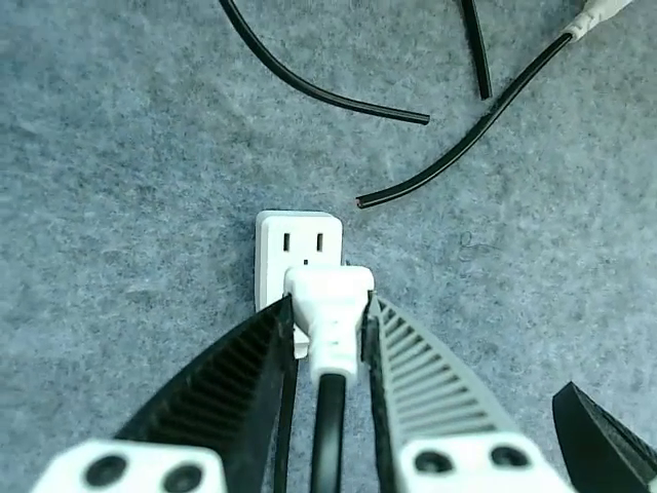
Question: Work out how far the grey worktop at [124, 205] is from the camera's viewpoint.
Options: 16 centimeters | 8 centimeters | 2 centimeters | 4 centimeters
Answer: 16 centimeters

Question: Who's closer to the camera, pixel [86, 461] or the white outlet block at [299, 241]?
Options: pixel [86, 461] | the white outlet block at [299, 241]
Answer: pixel [86, 461]

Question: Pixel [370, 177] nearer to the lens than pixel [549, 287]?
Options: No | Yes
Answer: Yes

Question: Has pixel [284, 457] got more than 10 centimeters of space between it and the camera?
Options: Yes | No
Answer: Yes

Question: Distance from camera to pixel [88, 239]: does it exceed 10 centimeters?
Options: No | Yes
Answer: Yes

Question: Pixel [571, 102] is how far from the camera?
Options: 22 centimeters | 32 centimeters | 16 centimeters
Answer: 22 centimeters

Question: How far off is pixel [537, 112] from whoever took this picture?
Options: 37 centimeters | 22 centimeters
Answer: 22 centimeters

